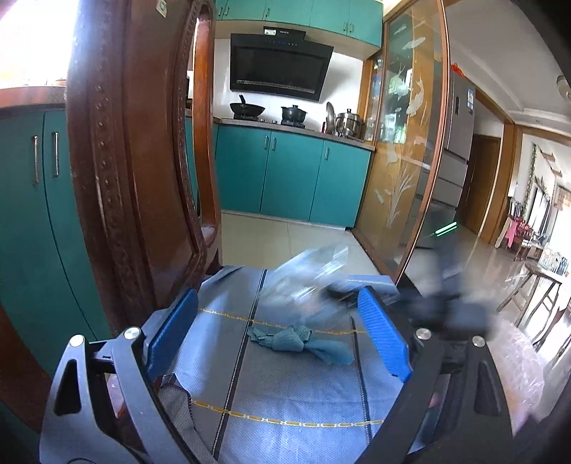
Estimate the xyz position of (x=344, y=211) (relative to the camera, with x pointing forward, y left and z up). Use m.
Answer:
(1.816, -0.578, 0.154)

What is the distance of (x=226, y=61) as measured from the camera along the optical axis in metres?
1.703

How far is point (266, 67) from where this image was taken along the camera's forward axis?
1.588 m

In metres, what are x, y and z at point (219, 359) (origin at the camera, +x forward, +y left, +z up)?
(0.238, 0.073, -0.166)

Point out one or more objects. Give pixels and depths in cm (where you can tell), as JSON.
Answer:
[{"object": "carved brown wooden chair", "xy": [136, 171], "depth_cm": 14.6}, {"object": "crumpled teal cloth", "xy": [299, 343], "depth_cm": 25.7}, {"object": "glass sliding door", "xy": [403, 178]}, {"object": "black range hood", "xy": [278, 64], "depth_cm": 155.8}]

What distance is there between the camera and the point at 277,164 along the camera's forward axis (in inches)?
65.12

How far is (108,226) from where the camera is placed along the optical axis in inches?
4.48

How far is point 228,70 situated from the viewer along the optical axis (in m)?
1.740

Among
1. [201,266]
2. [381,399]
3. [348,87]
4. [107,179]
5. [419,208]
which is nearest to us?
[107,179]

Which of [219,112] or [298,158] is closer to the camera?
[298,158]

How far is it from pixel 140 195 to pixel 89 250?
6.5cm

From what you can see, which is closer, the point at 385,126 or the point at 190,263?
the point at 190,263

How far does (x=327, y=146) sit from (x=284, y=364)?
1.630m

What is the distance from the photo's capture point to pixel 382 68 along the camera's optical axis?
4.605ft

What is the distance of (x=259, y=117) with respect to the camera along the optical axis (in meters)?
1.878

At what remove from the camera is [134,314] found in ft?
0.440

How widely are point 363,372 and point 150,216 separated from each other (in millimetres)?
313

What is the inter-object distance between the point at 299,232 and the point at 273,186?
41.4 centimetres
